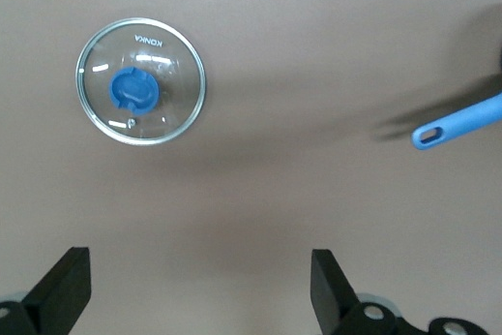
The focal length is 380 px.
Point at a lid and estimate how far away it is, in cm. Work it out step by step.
Position in the image: (141, 82)
Endpoints: (94, 35), (187, 128)
Size in pixels = √((187 - 94)² + (128 - 35)²) = 132 px
Real size ≈ 17.1 cm
Depth = focal length × real size / size in pixels = 380 × 17.1 / 132 = 49.2 cm
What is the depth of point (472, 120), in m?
0.423
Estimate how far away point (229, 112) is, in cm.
51.6
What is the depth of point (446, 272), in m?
0.583
